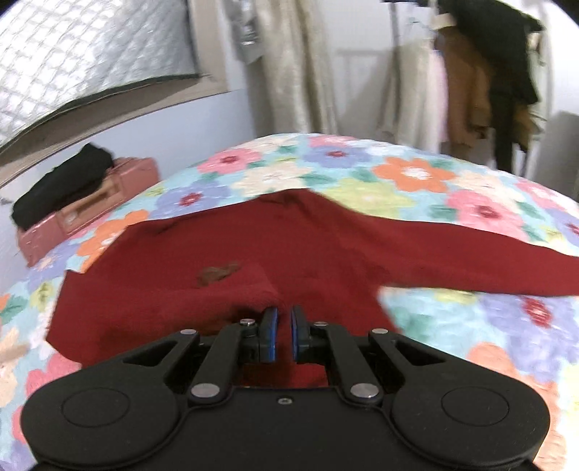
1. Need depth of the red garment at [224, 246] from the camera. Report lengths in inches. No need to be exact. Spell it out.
thirteen inches
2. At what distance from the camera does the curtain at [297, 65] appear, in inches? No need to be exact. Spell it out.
thirty-six inches
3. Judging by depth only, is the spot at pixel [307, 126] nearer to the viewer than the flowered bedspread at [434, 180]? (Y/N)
N
